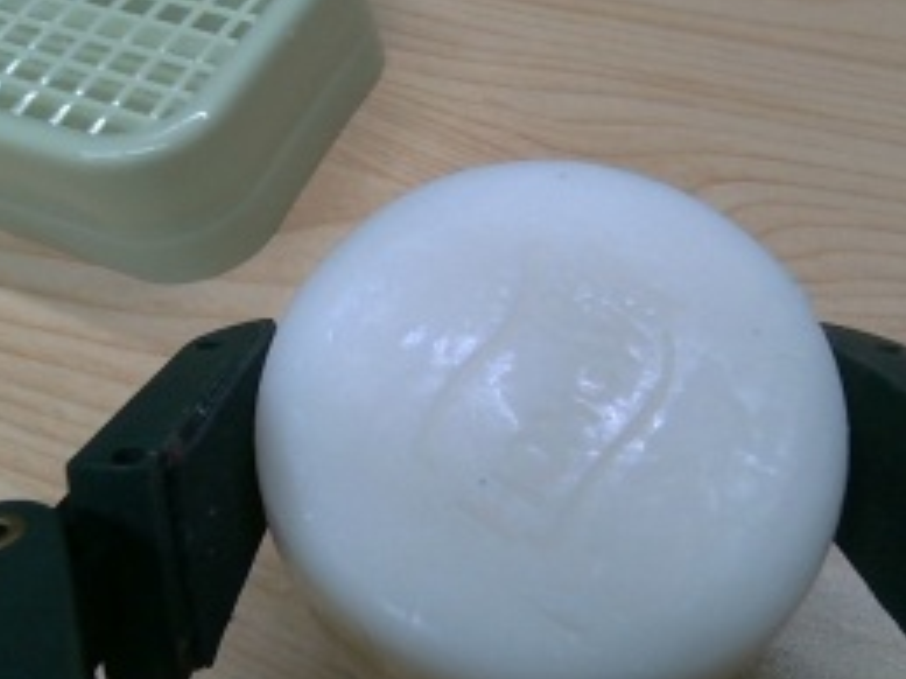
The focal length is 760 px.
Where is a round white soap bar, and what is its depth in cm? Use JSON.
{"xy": [550, 432], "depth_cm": 7.3}
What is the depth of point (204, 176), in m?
0.136
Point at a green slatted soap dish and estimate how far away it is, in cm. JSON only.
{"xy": [92, 82], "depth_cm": 16.2}
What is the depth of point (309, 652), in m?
0.116
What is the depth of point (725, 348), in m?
0.077
